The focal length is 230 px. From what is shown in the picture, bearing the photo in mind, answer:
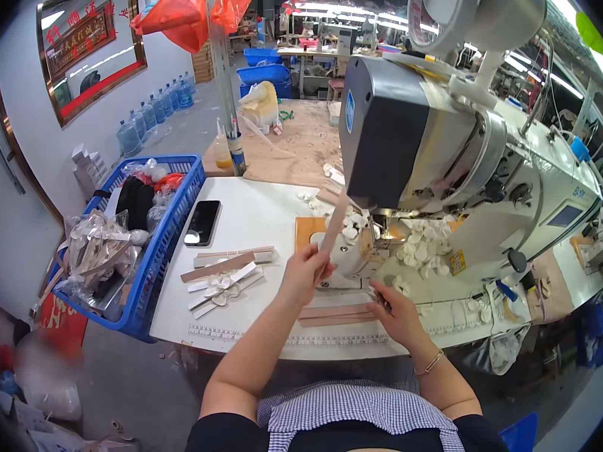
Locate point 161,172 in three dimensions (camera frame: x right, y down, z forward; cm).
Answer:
(-50.2, -19.3, 70.8)

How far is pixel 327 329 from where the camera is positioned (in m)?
0.425

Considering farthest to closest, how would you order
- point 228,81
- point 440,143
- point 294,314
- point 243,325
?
point 228,81 > point 243,325 > point 294,314 > point 440,143

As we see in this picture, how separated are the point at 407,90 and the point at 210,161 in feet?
2.606

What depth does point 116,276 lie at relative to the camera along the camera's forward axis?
458 mm

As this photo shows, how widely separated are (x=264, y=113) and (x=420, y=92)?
33.97 inches

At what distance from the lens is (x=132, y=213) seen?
0.544 metres

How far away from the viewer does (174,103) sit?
2.809 meters

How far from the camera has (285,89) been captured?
2.420 m

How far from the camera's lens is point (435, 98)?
0.139 metres

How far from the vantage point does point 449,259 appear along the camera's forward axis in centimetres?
50.6

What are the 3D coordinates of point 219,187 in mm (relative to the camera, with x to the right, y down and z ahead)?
(-256, -122, 689)

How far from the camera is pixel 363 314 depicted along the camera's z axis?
43.9 centimetres

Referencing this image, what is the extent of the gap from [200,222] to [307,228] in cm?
29.1

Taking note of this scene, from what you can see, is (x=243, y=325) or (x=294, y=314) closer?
(x=294, y=314)

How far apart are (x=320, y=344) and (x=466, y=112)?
1.423ft

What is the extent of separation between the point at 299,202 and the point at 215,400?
52.3cm

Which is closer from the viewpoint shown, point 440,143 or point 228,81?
point 440,143

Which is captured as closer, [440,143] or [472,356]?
[440,143]

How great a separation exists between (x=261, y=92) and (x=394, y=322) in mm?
910

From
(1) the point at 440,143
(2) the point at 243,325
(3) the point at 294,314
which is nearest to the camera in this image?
(1) the point at 440,143

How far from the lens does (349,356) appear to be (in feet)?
1.256

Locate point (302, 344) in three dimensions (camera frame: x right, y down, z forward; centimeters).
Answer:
(0.3, 23.0, 40.8)
